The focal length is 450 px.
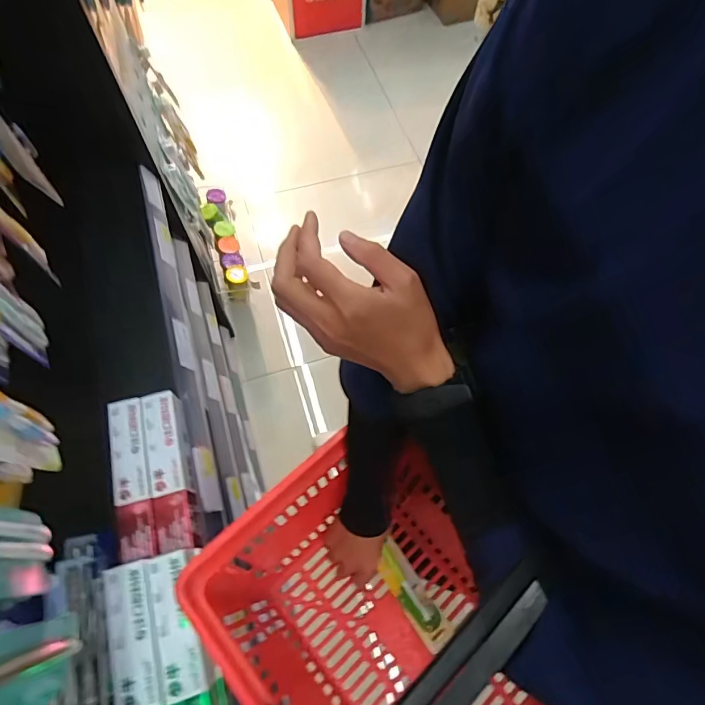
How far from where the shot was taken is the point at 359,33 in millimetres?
2308

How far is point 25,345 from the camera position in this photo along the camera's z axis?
0.453 meters

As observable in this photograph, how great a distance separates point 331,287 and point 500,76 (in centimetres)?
15.5

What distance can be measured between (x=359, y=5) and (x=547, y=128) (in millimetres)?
2559

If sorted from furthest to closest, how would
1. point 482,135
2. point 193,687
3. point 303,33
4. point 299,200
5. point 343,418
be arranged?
point 303,33
point 299,200
point 343,418
point 193,687
point 482,135

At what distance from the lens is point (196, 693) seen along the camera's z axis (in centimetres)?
47.8

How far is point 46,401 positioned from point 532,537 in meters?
0.592

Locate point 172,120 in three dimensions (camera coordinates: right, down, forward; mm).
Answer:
(-481, -620, 1206)

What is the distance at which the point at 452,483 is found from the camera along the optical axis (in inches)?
14.13

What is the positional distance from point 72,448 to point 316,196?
1624mm

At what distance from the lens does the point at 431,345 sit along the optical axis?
339 mm

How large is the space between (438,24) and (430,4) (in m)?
0.123

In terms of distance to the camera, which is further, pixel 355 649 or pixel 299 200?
pixel 299 200

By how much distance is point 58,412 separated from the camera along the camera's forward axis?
1.961 feet

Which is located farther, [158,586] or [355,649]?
[355,649]

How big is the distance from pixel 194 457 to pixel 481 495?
1.531 ft

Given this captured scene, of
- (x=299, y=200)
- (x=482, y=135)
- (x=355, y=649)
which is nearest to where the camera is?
(x=482, y=135)

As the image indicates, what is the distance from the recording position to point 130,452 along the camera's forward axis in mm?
627

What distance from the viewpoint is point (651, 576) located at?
233 millimetres

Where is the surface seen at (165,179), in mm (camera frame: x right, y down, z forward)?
(-438, -404, 1057)

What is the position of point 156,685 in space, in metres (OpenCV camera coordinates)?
(-0.208, 0.354, 0.480)

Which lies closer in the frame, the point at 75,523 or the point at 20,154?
the point at 20,154

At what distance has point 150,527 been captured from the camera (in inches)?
23.32
